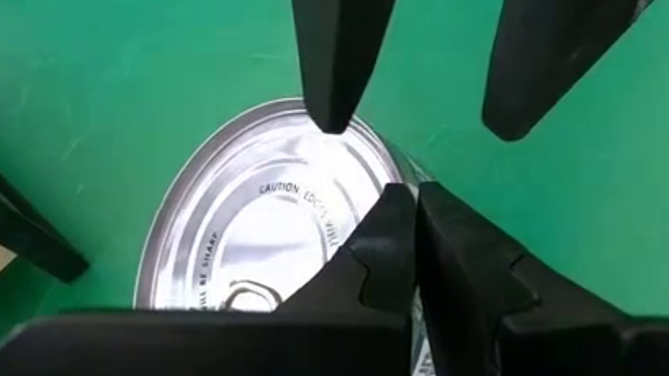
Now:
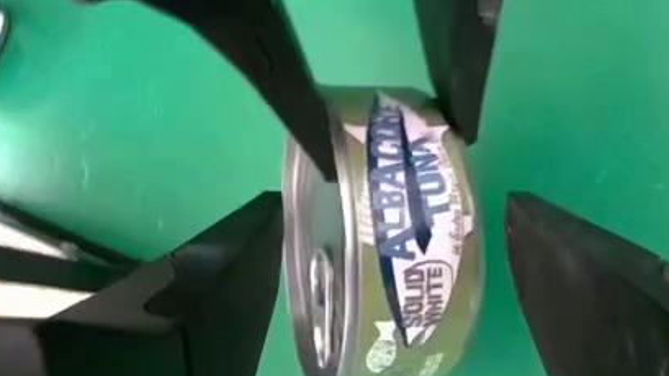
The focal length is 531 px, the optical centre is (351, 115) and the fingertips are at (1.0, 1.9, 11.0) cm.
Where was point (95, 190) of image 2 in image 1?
[25, 121]
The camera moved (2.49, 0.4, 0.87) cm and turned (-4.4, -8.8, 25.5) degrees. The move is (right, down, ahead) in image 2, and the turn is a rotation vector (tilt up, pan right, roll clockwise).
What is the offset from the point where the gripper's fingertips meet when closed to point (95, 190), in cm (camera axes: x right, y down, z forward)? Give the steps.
Same point in image 1: (25, 121)
Lens distortion: small
With the camera's turn undone = (25, 121) rotated by (4.4, 8.8, -25.5) degrees = (150, 194)
Disparity in x = 150 - 95 = 55 px
Pixels from centre = 150 - 351 = -201 px
Depth = (focal length * move right - pixels from centre * move ahead) / disparity = (531 * 2.49 - (-201) * 0.87) / 55 = (1322.19 - (-174.87)) / 55 = 1497.06 / 55 = 27.2 cm
Right of the camera = (x - centre x) * depth / focal length = (95 - 351) * 27.2 / 531 = -13.1 cm
Down from the camera = (y - centre y) * depth / focal length = (190 - 115) * 27.2 / 531 = 3.8 cm
Offset = (right, down, depth) - fingertips = (-13.1, 3.8, 27.2) - (1.0, 1.9, 11.0) = (-14.1, 1.9, 16.2) cm
Would closing now pinch that exact spot? no
